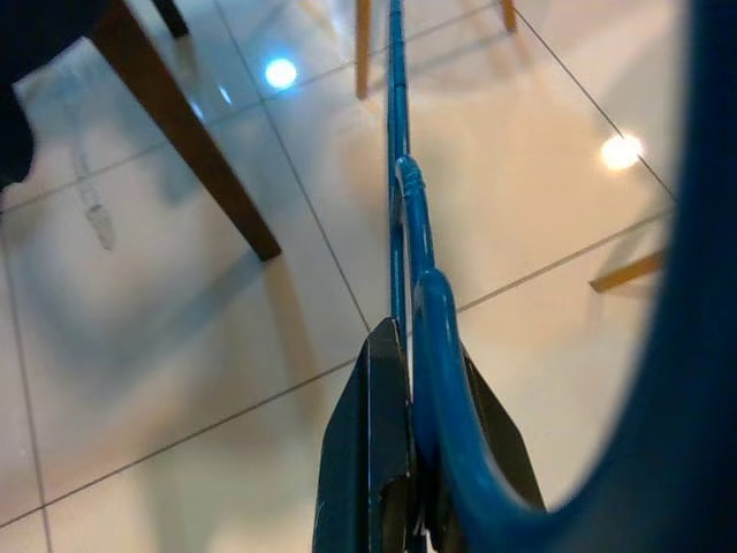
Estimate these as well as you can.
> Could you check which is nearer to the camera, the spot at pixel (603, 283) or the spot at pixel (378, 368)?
the spot at pixel (378, 368)
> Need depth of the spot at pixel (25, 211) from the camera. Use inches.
about 36 inches
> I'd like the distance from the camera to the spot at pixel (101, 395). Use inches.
about 31 inches
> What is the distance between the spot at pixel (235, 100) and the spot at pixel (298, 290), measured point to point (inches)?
about 18 inches
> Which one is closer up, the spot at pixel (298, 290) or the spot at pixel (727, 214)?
the spot at pixel (727, 214)
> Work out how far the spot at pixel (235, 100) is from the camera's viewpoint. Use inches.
about 38 inches
